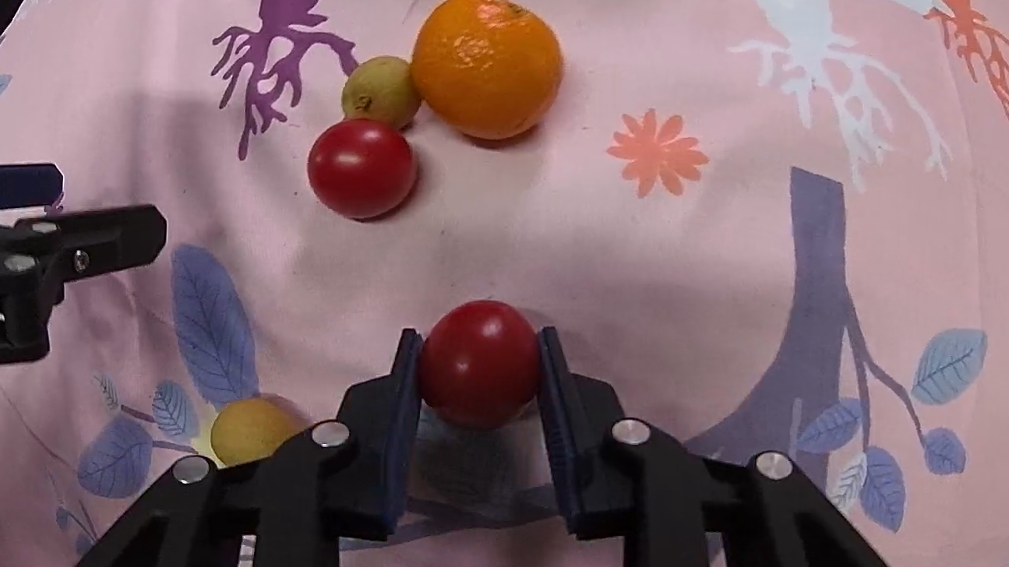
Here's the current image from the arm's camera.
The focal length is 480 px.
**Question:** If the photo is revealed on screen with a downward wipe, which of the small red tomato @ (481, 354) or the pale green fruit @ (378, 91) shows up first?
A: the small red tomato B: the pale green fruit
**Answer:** B

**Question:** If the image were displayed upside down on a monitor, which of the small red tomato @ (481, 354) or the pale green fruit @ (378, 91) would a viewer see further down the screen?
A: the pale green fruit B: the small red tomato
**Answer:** A

